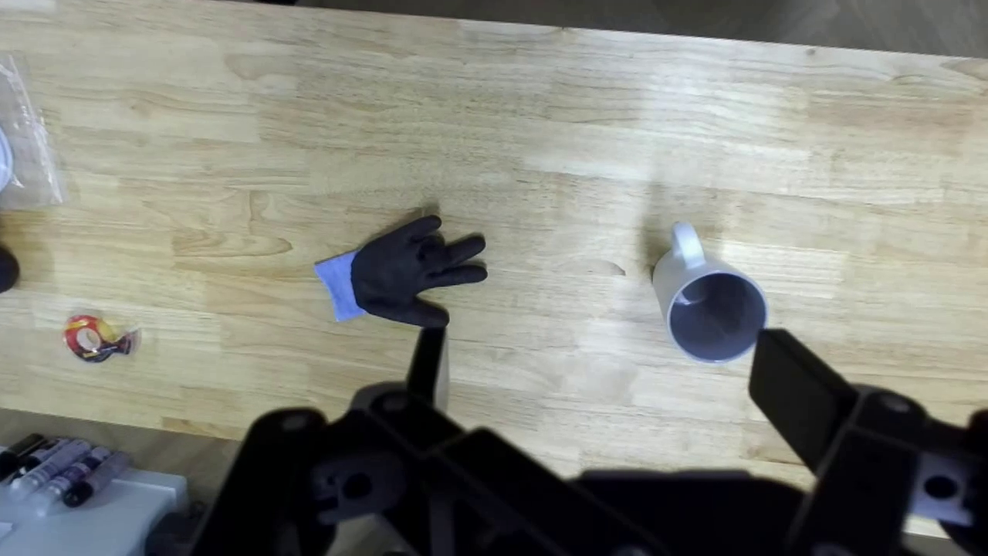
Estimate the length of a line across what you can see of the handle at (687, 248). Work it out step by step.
Real size ≈ 4.0 cm
Edges: (680, 222), (692, 267)
Size in pixels = sqrt((692 - 680)^2 + (267 - 222)^2) = 47 px
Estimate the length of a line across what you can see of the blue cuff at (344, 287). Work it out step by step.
Real size ≈ 7.3 cm
Edges: (334, 257), (354, 318)
Size in pixels = sqrt((354 - 334)^2 + (318 - 257)^2) = 64 px
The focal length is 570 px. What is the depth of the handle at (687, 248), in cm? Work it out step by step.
Depth = focal length * real size / size in pixels = 570 * 4.0 / 47 = 48.5 cm
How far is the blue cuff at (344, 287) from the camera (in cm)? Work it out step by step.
Depth = focal length * real size / size in pixels = 570 * 7.3 / 64 = 65.0 cm
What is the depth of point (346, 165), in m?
0.606
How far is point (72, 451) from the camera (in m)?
1.589
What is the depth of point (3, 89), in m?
0.619
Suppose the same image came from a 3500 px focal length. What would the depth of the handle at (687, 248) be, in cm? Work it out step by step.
Depth = focal length * real size / size in pixels = 3500 * 4.0 / 47 = 297.9 cm
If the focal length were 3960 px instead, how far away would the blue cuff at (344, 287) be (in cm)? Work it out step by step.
Depth = focal length * real size / size in pixels = 3960 * 7.3 / 64 = 451.7 cm
